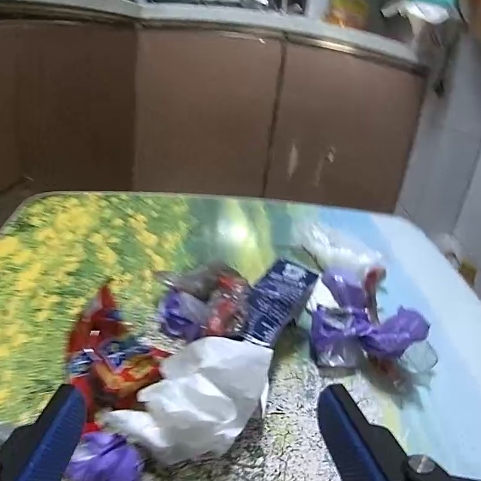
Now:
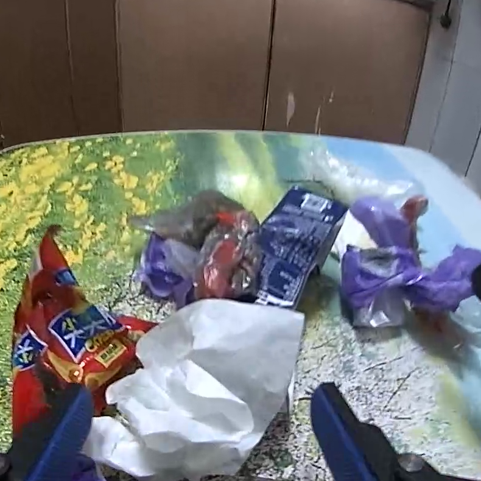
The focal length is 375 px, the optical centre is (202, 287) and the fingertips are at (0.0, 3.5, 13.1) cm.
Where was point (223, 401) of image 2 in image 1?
[218, 399]
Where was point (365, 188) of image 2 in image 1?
[341, 256]
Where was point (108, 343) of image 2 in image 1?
[139, 363]
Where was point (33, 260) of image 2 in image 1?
[88, 300]
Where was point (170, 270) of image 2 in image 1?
[182, 316]
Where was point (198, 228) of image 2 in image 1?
[206, 286]
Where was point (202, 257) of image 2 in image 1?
[208, 308]
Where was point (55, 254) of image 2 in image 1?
[109, 298]
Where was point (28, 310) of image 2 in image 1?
[83, 336]
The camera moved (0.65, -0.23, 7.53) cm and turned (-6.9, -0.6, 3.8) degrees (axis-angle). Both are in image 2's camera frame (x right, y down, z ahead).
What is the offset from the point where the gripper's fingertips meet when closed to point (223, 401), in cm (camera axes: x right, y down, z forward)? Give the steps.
In image 1: (218, 399)
Lens distortion: small
Corrected for the turn = (218, 399) rotated by (6.9, 0.6, -3.8) degrees = (227, 350)
Parallax in y = 350 - 401 = -51 px
Pixels from centre = 350 - 287 = 63 px
Depth = (focal length × move down - pixels from centre × move ahead) / parallax = (375 × (-0.23) - 63 × 7.53) / (-51) = (-86.25 - 474.39) / (-51) = -560.64 / (-51) = 11.0 cm
Right of the camera ≈ 0.6 cm
Down from the camera ≈ 3.5 cm
Offset = (right, down, depth) - fingertips = (0.6, 3.5, 11.0) - (0.0, 3.5, 13.1) = (0.6, 0.0, -2.1) cm
Between the fingers? yes
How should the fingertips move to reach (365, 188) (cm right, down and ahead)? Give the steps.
In image 1: (341, 256)
Lens distortion: too large to triangulate
Depth by eye ≈ 28.3 cm
Right of the camera ≈ 13.5 cm
Down from the camera ≈ -8.2 cm
Offset = (right, down, depth) - fingertips = (13.5, -8.2, 28.3) - (0.0, 3.5, 13.1) = (13.5, -11.7, 15.2) cm
Between the fingers? no
